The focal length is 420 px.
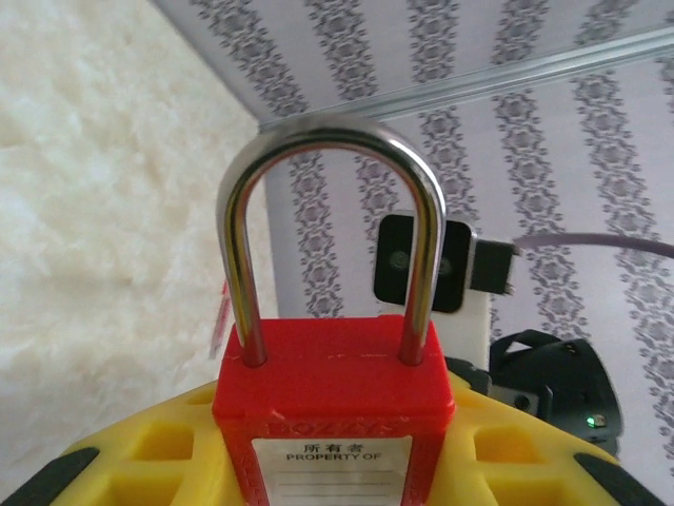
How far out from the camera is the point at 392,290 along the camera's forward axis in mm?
187

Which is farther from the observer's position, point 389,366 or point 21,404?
point 21,404

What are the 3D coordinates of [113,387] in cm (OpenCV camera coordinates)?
(-17.4, 10.5, 33.0)

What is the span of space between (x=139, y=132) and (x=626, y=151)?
29.51 inches

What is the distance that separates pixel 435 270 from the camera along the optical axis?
66 millimetres

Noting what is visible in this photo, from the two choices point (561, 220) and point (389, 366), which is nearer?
point (389, 366)

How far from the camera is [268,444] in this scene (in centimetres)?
6.9

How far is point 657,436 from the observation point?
0.633m

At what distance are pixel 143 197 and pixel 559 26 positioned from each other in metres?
0.671

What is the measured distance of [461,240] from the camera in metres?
0.176

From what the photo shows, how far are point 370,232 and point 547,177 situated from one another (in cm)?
32.3

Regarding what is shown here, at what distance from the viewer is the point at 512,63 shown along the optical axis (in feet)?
2.387

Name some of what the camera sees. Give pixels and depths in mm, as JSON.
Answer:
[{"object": "red padlock", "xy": [332, 390], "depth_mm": 68}]

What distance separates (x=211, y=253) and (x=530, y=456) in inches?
19.78

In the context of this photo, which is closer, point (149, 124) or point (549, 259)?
point (149, 124)

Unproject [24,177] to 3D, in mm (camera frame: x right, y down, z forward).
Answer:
(-212, -55, 285)

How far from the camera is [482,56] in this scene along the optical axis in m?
0.699

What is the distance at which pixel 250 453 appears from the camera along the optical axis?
2.75 inches
